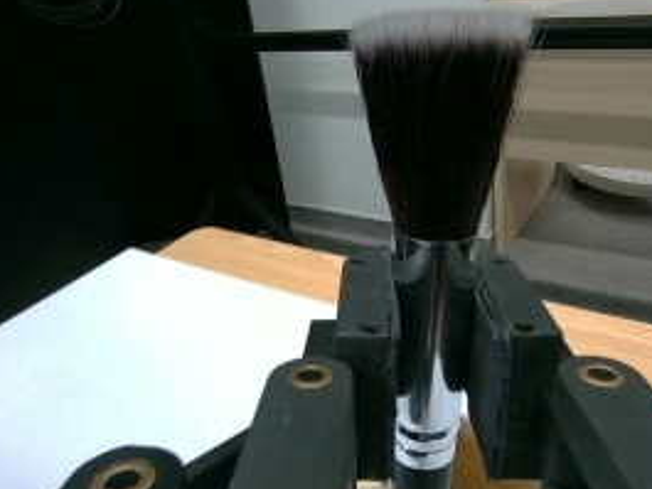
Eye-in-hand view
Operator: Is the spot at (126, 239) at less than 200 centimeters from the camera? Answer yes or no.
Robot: Yes.
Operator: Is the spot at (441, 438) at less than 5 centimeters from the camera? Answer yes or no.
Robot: No.
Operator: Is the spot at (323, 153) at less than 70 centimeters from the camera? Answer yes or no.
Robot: No.
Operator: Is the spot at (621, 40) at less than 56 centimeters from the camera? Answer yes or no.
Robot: No.
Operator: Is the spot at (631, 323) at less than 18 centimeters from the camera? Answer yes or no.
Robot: No.
